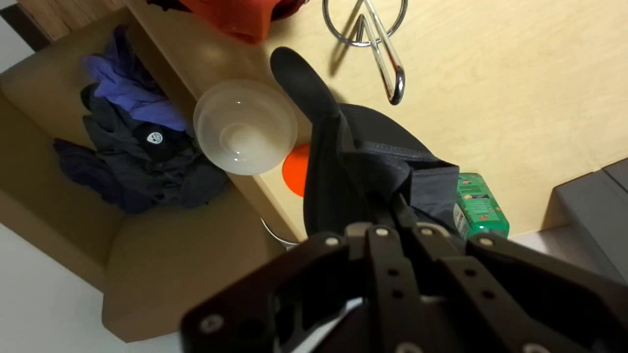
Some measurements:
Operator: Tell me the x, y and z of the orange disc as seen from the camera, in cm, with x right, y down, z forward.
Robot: (-4.1, -1.5, 74.4)
